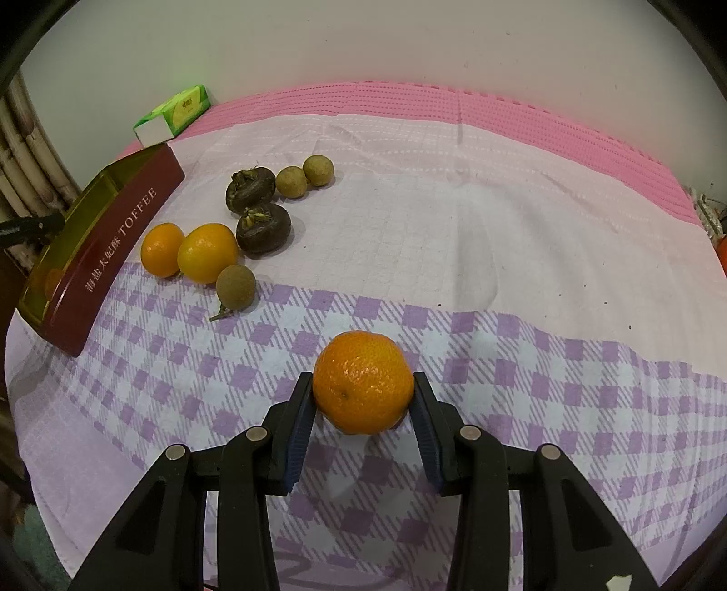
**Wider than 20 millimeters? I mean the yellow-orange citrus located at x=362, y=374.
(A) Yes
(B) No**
(A)

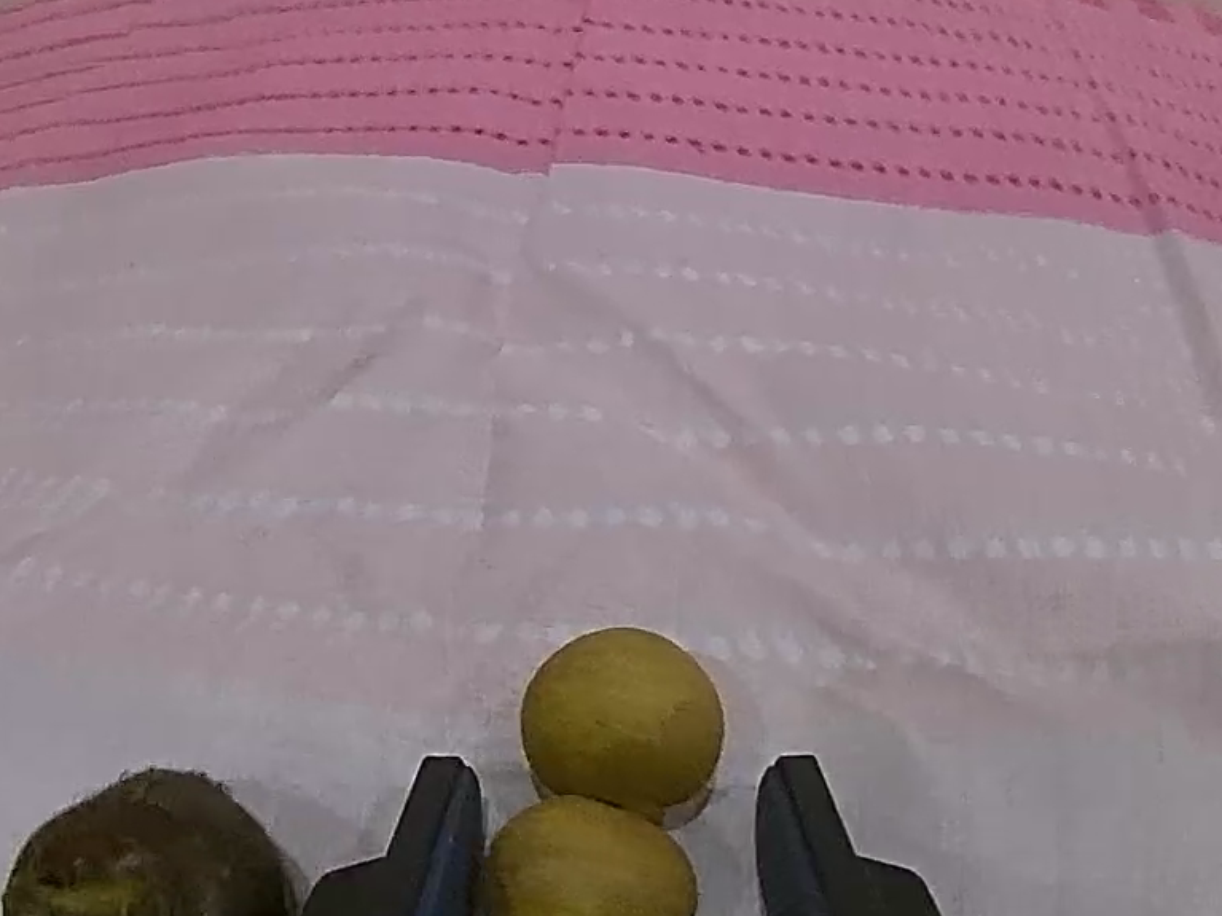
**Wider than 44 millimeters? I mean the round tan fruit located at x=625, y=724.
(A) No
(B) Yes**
(A)

